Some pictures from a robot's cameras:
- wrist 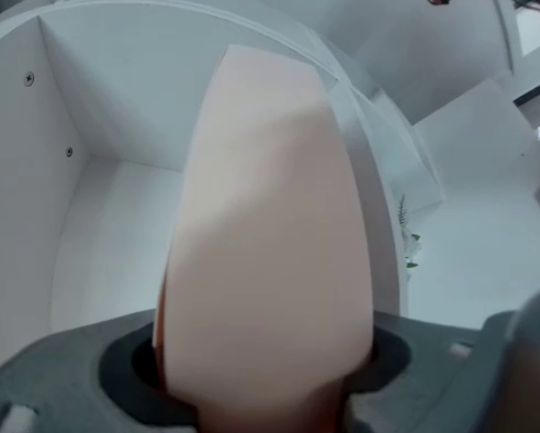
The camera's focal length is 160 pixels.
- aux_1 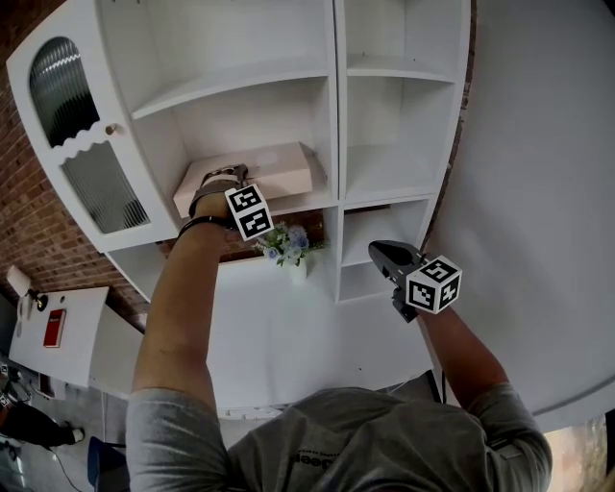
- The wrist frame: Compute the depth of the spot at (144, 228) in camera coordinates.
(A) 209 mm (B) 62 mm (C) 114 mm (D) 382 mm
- A
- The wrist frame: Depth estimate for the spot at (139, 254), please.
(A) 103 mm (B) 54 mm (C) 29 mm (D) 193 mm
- D
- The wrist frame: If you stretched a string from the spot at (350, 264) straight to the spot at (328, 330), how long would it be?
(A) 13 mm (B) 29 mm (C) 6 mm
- B
